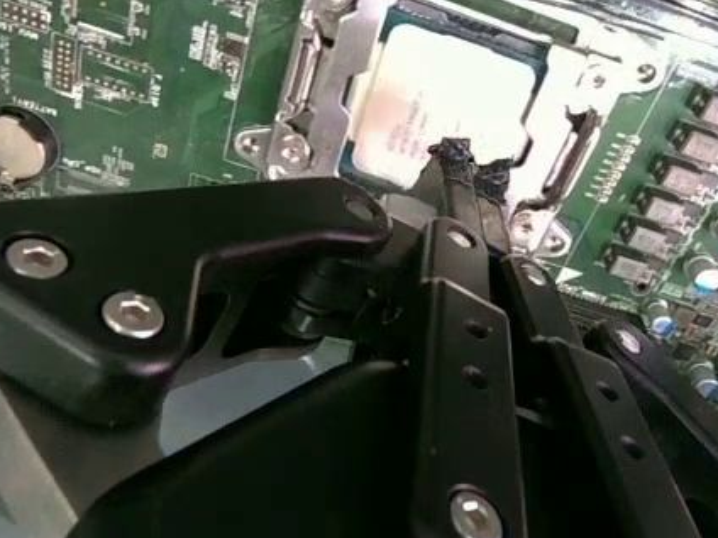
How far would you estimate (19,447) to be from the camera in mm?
71

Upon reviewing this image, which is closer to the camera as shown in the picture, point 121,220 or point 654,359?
point 121,220

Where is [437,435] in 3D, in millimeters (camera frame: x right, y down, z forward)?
(8, 17, 70)

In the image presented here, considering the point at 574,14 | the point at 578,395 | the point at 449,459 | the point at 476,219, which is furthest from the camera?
the point at 574,14

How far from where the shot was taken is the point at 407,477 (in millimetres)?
67

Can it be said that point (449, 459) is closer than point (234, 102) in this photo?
Yes

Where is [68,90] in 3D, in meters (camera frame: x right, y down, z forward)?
(-0.082, -0.051, 0.192)

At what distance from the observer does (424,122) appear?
0.573ft

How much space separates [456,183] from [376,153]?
4.0 cm

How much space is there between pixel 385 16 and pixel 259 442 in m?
0.12

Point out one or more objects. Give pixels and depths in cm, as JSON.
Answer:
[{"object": "cpu cover", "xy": [342, 46], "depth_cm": 16.7}, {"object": "green motherboard", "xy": [119, 4], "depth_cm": 17.6}]

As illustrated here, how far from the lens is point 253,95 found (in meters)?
0.18

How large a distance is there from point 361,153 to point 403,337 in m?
0.10

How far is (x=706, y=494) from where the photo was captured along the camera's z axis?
9.5cm

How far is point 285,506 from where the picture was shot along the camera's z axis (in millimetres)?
66

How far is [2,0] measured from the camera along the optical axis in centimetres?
18.0

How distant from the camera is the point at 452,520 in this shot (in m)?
0.06
